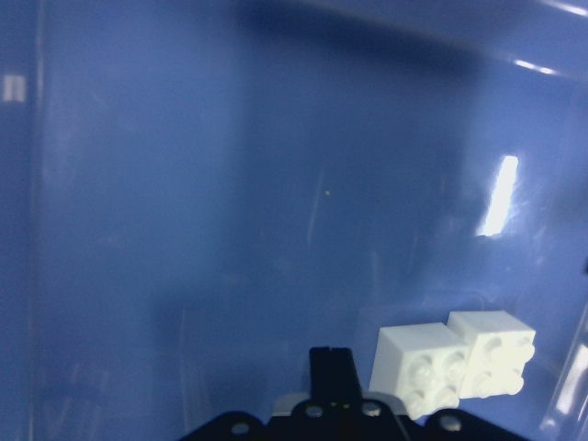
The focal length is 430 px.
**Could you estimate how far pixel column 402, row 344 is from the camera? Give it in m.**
About 0.172 m

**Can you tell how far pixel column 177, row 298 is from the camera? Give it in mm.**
About 150 mm

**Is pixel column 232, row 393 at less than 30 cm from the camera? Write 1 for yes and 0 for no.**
1

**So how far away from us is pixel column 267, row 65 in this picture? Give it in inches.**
About 5.4 in

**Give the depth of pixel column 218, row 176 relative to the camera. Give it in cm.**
About 14.3 cm

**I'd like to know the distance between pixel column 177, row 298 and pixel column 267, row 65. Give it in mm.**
About 85 mm

